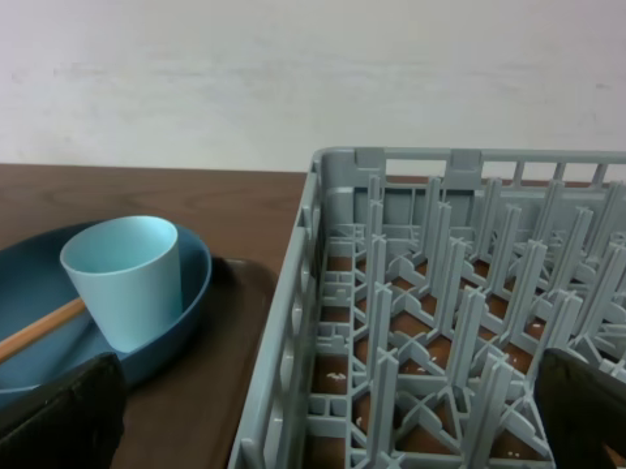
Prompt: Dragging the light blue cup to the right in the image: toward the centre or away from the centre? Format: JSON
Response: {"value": "toward the centre"}

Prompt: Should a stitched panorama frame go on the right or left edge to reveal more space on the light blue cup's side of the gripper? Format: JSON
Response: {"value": "left"}

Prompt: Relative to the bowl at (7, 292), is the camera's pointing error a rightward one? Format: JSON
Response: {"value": "yes"}

